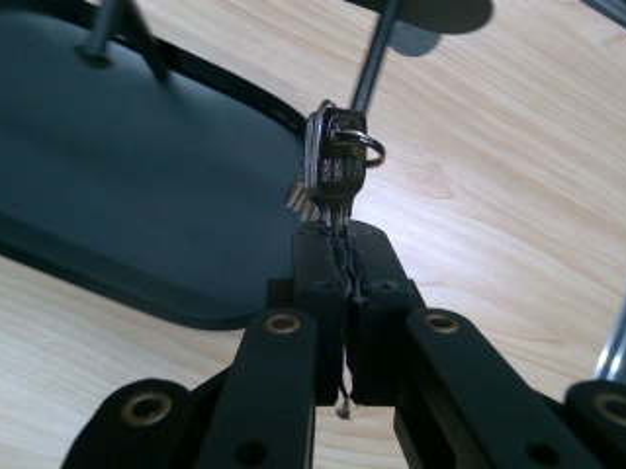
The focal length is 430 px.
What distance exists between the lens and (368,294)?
8.2 centimetres

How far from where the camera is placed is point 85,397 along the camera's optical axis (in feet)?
0.87

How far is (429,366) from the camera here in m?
0.07

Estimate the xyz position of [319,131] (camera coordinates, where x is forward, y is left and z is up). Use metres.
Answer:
(0.113, -0.002, 0.027)

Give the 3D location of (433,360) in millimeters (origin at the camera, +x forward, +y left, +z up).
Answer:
(65, -18, -19)

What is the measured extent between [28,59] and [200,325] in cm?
20.0

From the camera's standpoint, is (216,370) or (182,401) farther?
(216,370)

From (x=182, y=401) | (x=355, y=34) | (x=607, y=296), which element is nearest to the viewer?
(x=182, y=401)

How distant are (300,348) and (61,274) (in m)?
0.25

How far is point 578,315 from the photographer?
1.102 ft

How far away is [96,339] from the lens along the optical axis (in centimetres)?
26.7

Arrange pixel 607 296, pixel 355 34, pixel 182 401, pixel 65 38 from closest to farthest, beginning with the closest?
pixel 182 401
pixel 65 38
pixel 355 34
pixel 607 296

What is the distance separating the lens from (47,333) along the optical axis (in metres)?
0.26

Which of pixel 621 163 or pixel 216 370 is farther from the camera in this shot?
pixel 621 163

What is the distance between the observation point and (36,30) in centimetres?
25.9

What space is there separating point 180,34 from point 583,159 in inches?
12.37

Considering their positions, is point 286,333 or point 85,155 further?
point 85,155

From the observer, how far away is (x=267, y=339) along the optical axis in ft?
0.23

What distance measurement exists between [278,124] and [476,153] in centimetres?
14.9

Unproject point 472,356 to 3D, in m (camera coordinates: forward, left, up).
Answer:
(0.066, -0.024, -0.019)

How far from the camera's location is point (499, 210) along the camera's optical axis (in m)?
0.32

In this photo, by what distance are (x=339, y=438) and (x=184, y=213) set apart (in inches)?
7.42

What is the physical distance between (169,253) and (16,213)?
0.313 feet
